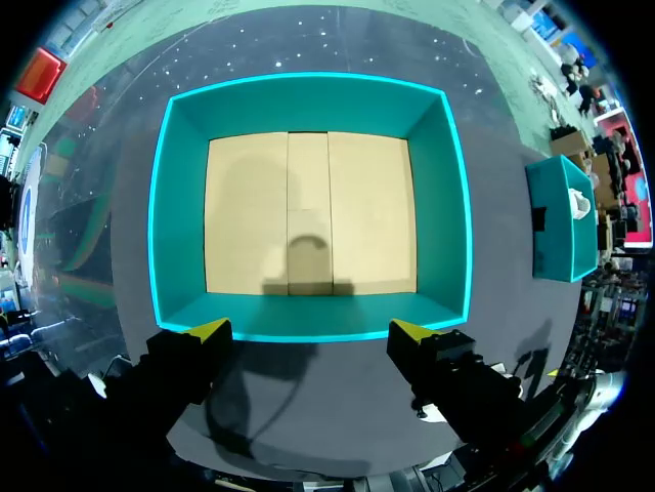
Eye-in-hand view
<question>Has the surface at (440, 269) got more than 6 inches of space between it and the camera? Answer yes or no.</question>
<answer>yes</answer>
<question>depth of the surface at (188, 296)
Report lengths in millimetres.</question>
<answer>269 millimetres</answer>
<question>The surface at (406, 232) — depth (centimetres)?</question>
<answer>34.0 centimetres</answer>
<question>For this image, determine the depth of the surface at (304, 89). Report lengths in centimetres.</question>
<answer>22.3 centimetres</answer>
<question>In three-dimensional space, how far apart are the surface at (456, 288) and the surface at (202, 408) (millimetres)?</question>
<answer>552 millimetres</answer>
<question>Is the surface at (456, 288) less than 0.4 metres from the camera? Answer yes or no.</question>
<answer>yes</answer>
